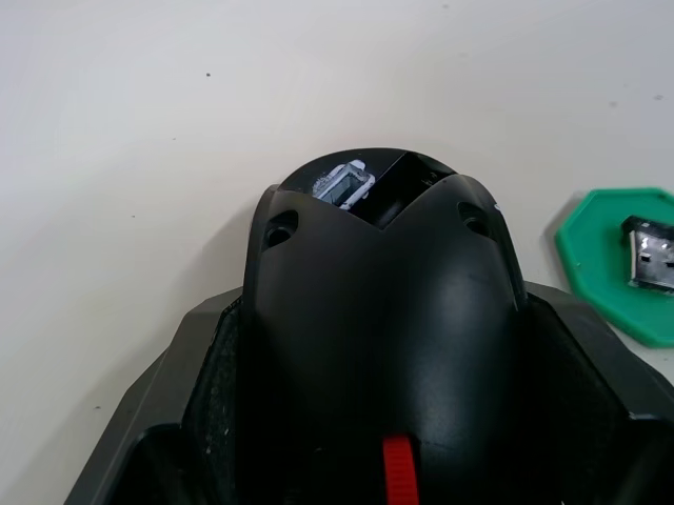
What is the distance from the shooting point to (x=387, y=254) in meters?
0.08

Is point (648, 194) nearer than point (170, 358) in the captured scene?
No

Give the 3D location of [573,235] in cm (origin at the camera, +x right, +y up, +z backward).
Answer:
(6.6, 0.5, -11.6)

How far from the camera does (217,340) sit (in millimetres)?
71

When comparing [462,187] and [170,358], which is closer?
[170,358]

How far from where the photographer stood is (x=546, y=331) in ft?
0.25

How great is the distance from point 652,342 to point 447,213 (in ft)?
0.20

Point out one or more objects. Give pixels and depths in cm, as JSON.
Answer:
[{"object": "tiny dark receiver", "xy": [653, 253], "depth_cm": 10.7}]

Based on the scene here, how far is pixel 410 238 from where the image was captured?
0.276 ft

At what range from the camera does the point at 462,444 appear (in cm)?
6.9

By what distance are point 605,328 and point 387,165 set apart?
0.198ft

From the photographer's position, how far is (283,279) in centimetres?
8.1

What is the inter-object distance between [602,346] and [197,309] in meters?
0.07

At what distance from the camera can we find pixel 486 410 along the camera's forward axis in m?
0.07

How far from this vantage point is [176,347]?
0.07m

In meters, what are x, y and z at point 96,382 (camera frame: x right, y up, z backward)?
(-0.062, -0.032, -0.102)

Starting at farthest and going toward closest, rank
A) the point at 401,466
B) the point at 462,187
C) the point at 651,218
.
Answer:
the point at 651,218 > the point at 462,187 > the point at 401,466
